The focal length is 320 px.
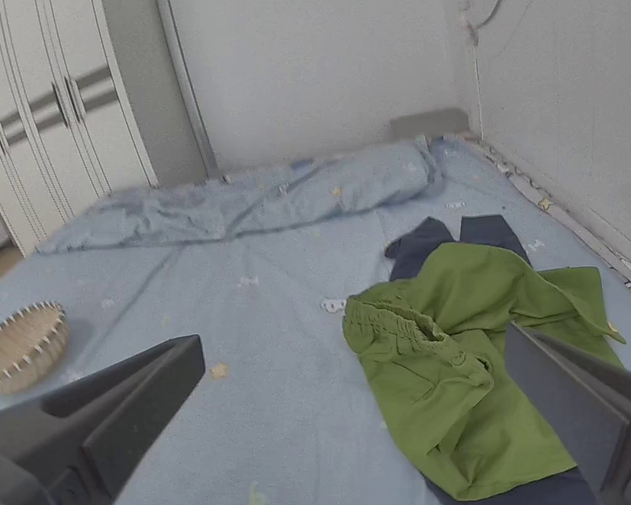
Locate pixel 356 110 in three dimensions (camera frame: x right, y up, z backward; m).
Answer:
(0.224, 0.787, -1.698)

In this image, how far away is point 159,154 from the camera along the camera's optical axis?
5.110ft

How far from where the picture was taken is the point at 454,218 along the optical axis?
0.746 m

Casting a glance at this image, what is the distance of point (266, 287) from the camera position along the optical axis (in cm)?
71.7

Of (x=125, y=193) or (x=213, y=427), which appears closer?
(x=213, y=427)

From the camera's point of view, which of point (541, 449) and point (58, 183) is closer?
point (541, 449)

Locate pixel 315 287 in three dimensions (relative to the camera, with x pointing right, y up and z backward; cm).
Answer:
(-0.1, -7.2, -68.1)

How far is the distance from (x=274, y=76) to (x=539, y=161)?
145.8 cm

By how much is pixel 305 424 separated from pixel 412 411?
0.510ft

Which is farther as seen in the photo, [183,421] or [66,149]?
[66,149]

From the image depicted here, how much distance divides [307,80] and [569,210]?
1.489 metres

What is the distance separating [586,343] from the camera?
36.0 cm

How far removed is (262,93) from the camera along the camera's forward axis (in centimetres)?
171.0

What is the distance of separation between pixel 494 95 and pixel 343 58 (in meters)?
0.959

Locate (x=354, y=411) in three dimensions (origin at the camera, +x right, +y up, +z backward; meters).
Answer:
(0.049, -0.219, -0.436)

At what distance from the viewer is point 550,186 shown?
0.698 metres

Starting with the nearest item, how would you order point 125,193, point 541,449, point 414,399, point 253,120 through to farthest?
point 541,449, point 414,399, point 125,193, point 253,120

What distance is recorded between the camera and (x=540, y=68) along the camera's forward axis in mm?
566

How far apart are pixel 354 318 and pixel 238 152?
1717 millimetres

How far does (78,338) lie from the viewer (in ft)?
2.271

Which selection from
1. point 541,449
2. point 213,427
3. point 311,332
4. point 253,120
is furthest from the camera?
point 253,120

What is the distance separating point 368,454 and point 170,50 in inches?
81.54

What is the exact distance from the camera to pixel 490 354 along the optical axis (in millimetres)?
390
